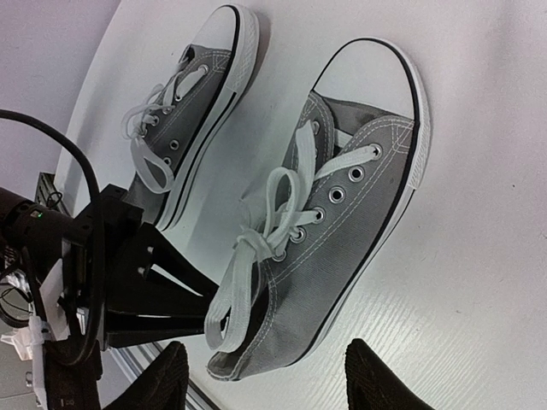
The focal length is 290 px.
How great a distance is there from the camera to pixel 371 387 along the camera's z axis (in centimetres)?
6.7

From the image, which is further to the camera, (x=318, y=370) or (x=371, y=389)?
(x=318, y=370)

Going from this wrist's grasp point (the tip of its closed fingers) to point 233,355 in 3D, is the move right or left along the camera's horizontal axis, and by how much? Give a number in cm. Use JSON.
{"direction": "left", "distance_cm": 2.4}

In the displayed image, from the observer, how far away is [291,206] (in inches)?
6.49

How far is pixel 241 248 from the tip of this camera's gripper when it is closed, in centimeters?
7.4

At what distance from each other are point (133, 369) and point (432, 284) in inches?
14.41

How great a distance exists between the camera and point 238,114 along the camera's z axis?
0.887 feet

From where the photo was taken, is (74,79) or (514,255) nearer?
(514,255)

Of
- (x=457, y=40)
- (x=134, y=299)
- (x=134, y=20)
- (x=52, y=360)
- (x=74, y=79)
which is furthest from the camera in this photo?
(x=74, y=79)

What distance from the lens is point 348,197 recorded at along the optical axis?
164mm

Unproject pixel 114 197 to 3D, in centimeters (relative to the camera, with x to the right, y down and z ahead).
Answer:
(-9.4, -0.5, 16.4)

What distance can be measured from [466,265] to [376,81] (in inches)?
5.11

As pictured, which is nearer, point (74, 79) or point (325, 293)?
point (325, 293)

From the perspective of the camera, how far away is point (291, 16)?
0.25 metres

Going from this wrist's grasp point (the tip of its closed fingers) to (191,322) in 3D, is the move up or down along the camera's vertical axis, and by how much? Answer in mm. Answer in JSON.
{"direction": "down", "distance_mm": 20}

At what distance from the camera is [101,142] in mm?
437

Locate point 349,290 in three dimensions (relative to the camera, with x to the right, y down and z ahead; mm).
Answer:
(56, 59, 193)

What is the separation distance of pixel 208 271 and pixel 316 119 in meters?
0.18

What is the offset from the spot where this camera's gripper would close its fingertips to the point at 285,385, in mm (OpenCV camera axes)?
(13, 104, 128)

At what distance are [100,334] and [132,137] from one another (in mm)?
174

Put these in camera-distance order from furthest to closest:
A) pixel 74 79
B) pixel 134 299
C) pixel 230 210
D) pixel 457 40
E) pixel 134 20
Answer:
pixel 74 79, pixel 134 20, pixel 230 210, pixel 457 40, pixel 134 299

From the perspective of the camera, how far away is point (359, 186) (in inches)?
6.39

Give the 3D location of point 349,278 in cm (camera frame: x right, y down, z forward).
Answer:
(5.1, 4.6, 17.6)

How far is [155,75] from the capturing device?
36.0 centimetres

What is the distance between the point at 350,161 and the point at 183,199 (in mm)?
189

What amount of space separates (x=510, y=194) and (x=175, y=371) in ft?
0.68

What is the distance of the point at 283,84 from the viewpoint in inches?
9.67
